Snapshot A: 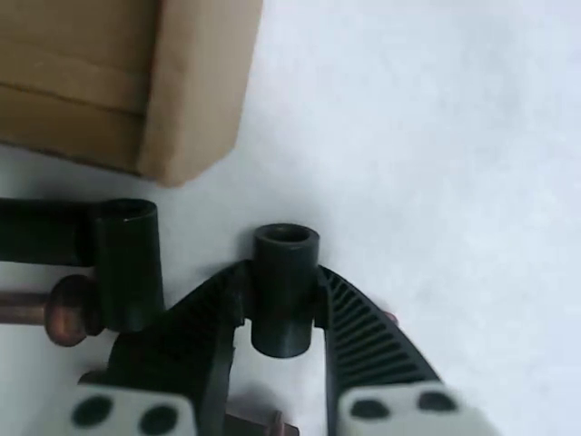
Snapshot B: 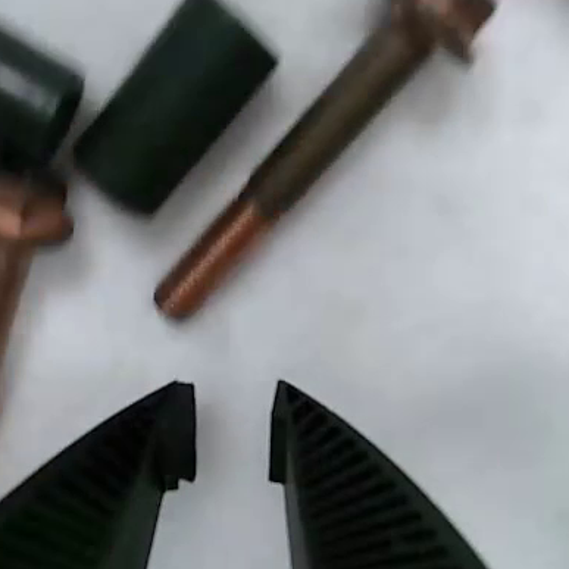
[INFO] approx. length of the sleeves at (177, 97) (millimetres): 38
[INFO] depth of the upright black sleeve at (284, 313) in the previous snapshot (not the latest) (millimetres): 124
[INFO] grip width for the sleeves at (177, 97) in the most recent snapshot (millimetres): 18
